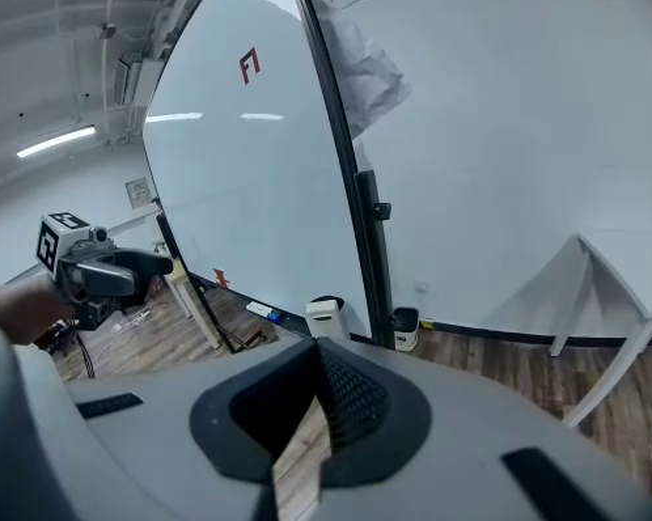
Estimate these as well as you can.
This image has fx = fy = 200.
Work out how far the spot at pixel column 312, row 157 is from the camera's viewpoint.

Approx. 27.5cm

Is the gap between the camera and the spot at pixel column 257, row 327 smaller than 300cm?

Yes

Please report the distance between the lens and the spot at pixel column 385, row 123.

Approx. 91.1cm

Camera distance of the spot at pixel column 444, row 123?

Approx. 76.5cm

Looking at this photo, is the spot at pixel column 334, row 265 farther from the camera than the spot at pixel column 144, row 346?

No

the depth at the spot at pixel column 266, row 130?

Approx. 29.5cm

